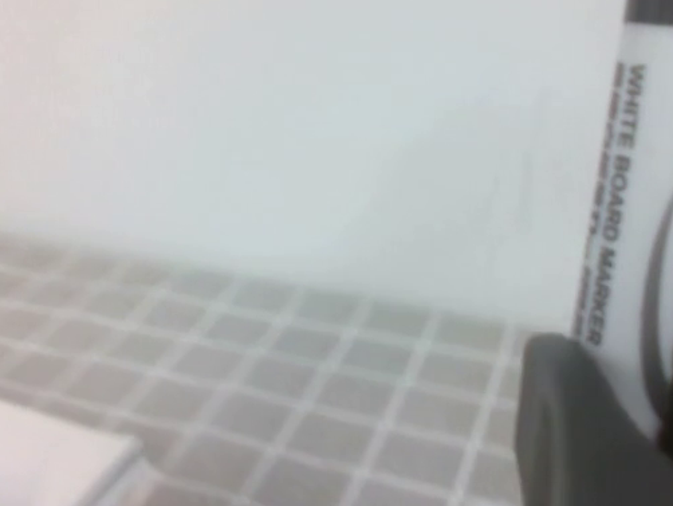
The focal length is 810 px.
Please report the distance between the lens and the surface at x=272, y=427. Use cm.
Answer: approximately 46.4cm
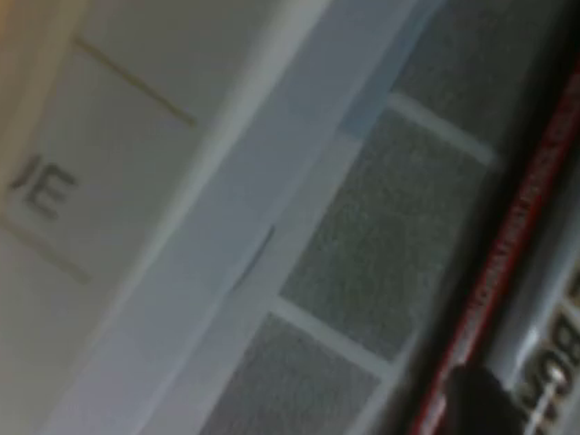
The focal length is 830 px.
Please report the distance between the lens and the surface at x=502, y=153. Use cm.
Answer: approximately 13.5cm
